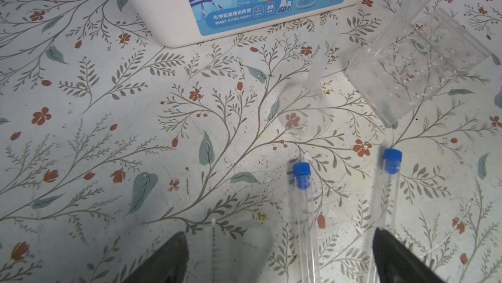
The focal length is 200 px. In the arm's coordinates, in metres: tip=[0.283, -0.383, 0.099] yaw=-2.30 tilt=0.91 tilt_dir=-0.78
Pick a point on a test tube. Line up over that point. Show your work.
Test tube: pixel (303, 193)
Where the gripper would land: (272, 238)
Gap right in the image ≈ 0.027 m
Gap up in the image ≈ 0.032 m
Image right, in the arm's axes = (cos(yaw), sin(yaw)) = (cos(-2.30), sin(-2.30)) = (-0.666, -0.746)
Image up, in the arm's axes = (-sin(yaw), cos(yaw)) = (0.746, -0.666)
Move = gap right * image right + gap up * image up = 0.027 * (-0.666, -0.746) + 0.032 * (0.746, -0.666) = (0.006, -0.041) m
Target = tip + move = (0.283, -0.383) + (0.006, -0.041) = (0.289, -0.424) m
Length of the move = sqrt(0.006^2 + (-0.041)^2) = 0.041 m
Lined up before the move (within 0.02 m)? 0.041 >= 0.02, so no
